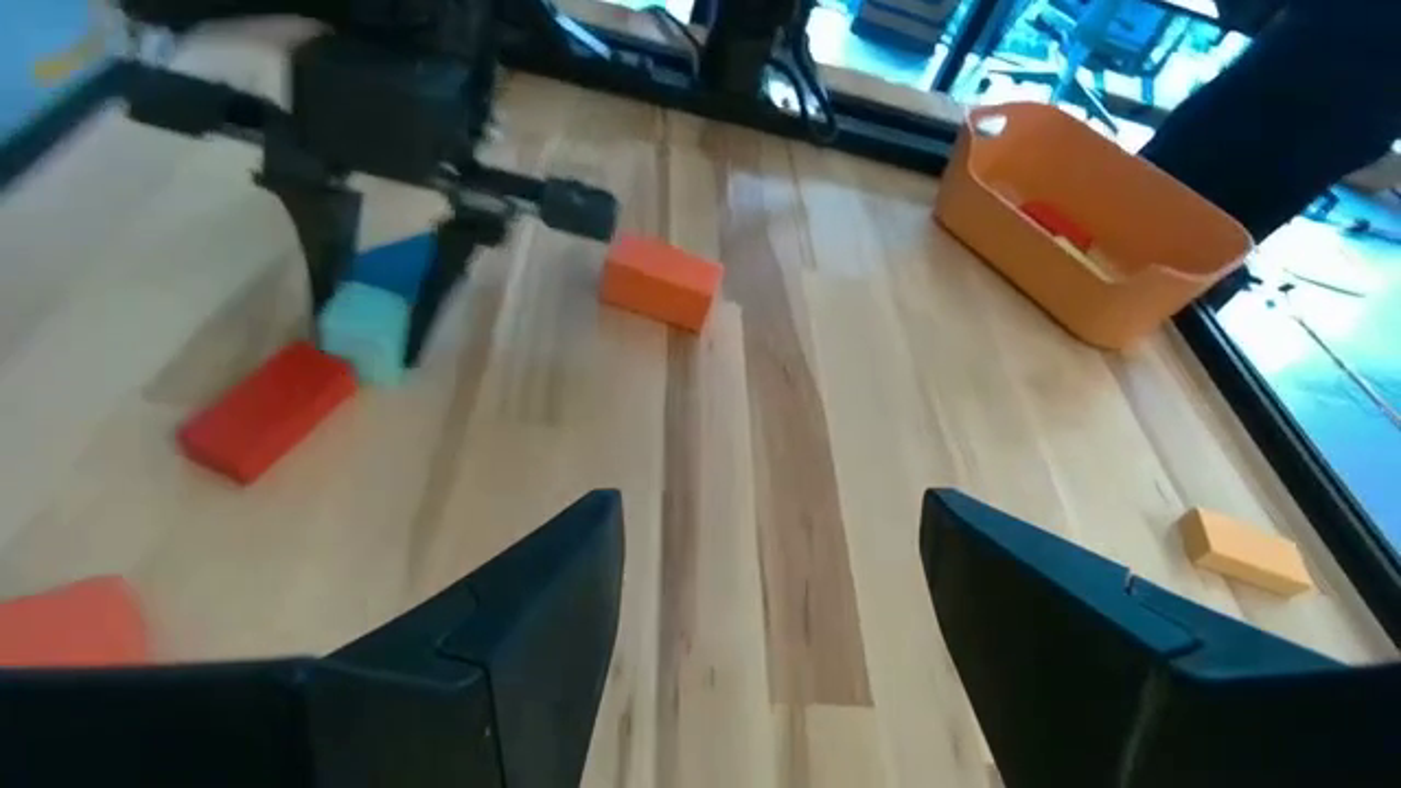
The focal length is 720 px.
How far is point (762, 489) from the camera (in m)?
0.335
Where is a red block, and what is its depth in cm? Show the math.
Location: (270, 412)
Endpoints: (204, 463), (340, 360)
Apparent size = sqrt((340 - 204)**2 + (463 - 360)**2) = 171 px
Real size ~ 6.3 cm
Depth = focal length * real size / apparent size = 720 * 6.3 / 171 = 26.5 cm
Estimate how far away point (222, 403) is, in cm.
27.6
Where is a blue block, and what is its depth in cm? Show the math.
Location: (362, 325)
Endpoints: (357, 375), (367, 286)
Apparent size = sqrt((367 - 357)**2 + (375 - 286)**2) = 90 px
Real size ~ 3.9 cm
Depth = focal length * real size / apparent size = 720 * 3.9 / 90 = 31.2 cm
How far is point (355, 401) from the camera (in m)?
0.305
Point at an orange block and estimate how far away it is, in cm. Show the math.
Location: (660, 281)
Endpoints: (608, 263), (714, 298)
Apparent size = sqrt((714 - 608)**2 + (298 - 263)**2) = 112 px
Real size ~ 5.8 cm
Depth = focal length * real size / apparent size = 720 * 5.8 / 112 = 37.3 cm
